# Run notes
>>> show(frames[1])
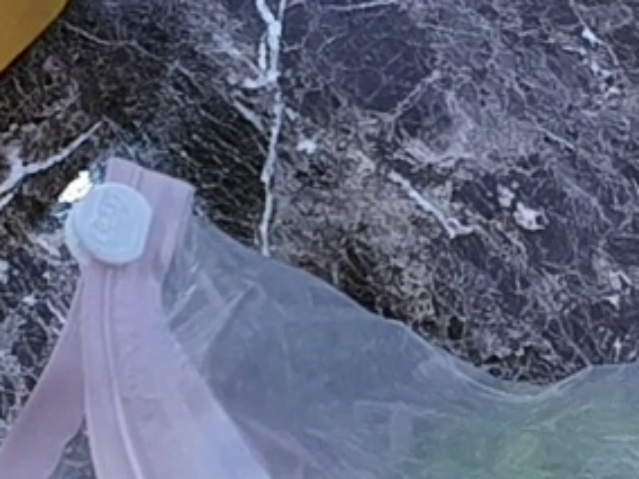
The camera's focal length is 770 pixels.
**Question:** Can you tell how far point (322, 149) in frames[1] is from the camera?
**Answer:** ~35.8 cm.

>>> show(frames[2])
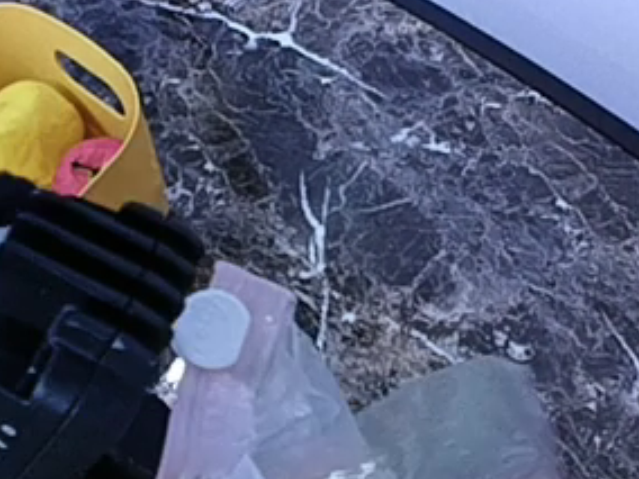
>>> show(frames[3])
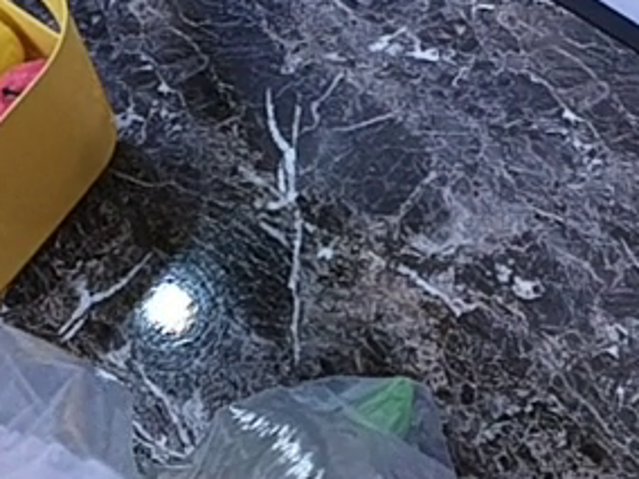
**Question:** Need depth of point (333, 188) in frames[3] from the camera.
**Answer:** ~43.3 cm.

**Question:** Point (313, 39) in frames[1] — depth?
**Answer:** ~37.3 cm.

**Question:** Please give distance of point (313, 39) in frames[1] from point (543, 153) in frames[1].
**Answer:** ~12.6 cm.

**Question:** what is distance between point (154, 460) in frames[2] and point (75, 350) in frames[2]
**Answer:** ~8.5 cm.

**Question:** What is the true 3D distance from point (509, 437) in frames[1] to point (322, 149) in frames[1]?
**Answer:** ~15.5 cm.

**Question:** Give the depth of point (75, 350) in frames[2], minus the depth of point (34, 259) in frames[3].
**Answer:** -36.0 cm.

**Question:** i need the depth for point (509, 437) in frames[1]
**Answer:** ~32.1 cm.

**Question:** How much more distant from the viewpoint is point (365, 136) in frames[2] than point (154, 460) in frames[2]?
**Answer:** ~39.4 cm.

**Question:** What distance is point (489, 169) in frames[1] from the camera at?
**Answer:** ~35.9 cm.

